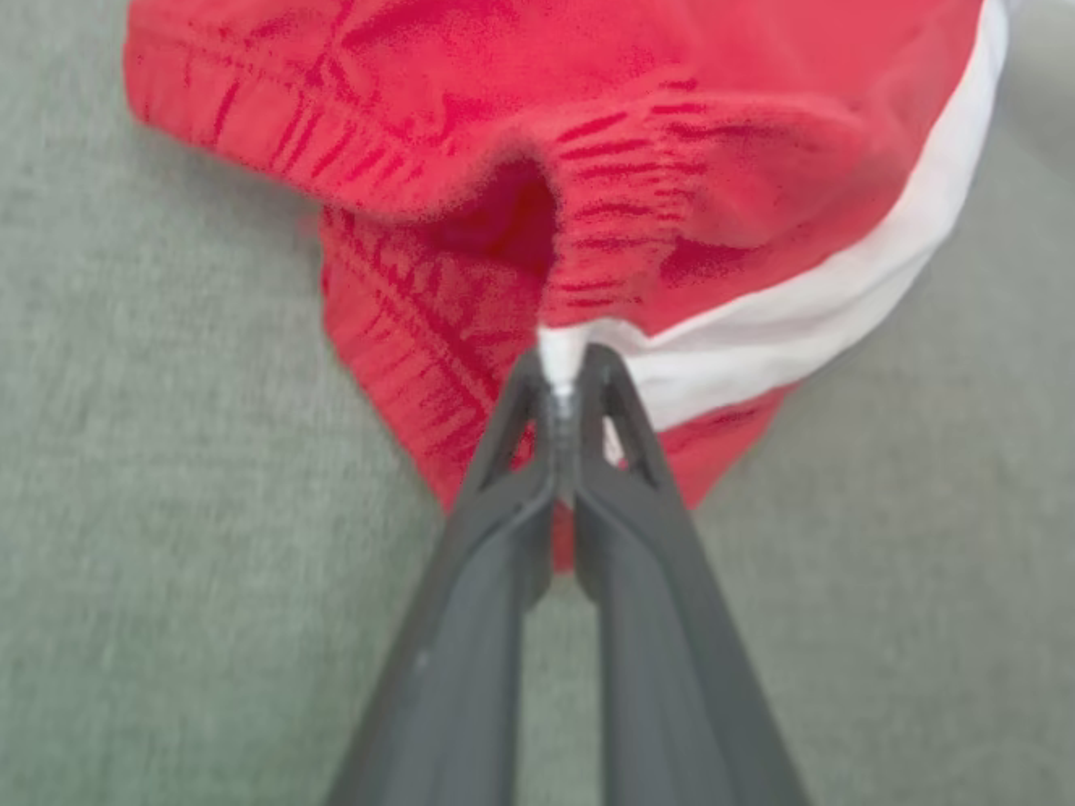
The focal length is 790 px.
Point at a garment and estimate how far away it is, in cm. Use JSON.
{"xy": [389, 34], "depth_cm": 14.2}
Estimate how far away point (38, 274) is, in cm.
13.2
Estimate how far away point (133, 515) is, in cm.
11.8
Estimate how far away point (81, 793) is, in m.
0.100
